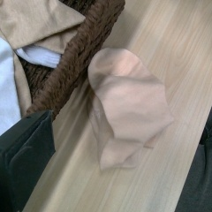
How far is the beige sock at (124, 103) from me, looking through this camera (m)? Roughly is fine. Around 0.19 m.
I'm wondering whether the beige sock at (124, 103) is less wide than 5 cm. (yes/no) No.
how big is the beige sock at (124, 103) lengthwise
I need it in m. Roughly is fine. Around 0.13 m.
